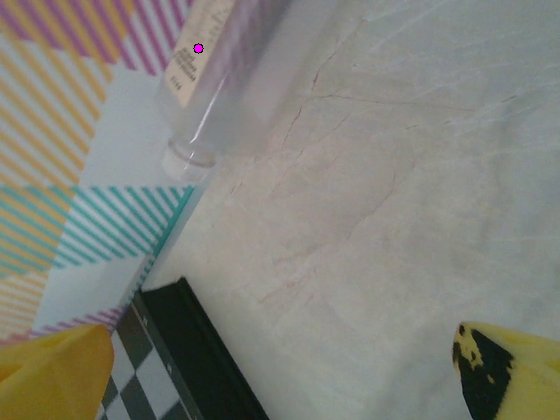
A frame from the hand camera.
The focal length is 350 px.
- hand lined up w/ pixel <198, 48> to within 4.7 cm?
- no
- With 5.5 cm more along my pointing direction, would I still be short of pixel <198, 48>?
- yes
